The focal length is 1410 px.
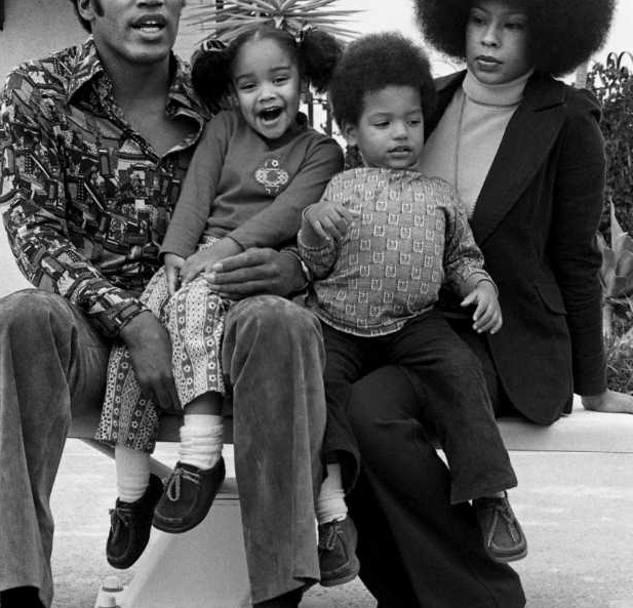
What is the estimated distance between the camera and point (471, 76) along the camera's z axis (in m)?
3.75

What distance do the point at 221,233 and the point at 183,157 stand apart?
1.08 ft

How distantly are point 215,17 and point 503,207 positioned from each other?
5.71 meters

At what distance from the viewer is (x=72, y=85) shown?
379 centimetres

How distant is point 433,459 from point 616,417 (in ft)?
1.95

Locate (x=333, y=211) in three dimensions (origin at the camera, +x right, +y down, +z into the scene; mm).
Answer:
(41, -218, 3319)

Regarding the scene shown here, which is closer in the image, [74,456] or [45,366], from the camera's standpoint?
[45,366]

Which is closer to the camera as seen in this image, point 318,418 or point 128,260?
point 318,418

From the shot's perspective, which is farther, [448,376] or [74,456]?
[74,456]

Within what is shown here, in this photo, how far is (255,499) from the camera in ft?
10.1

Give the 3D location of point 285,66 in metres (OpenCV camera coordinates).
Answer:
(-0.08, -0.62, 3.67)

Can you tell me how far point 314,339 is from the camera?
10.2ft

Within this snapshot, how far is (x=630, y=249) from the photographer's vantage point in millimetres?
8105

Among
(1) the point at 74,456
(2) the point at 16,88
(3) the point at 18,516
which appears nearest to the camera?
(3) the point at 18,516

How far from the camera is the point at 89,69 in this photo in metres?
3.80

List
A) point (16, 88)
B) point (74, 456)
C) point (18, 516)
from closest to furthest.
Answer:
point (18, 516), point (16, 88), point (74, 456)

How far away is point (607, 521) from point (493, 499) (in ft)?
6.26

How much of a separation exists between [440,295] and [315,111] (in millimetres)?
7386

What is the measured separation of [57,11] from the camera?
9.75 metres

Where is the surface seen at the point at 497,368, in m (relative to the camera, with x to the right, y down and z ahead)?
(0.45, 0.16, 3.51)

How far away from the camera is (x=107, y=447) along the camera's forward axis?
3672 mm

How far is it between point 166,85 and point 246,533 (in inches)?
56.8

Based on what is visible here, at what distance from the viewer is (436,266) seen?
343cm
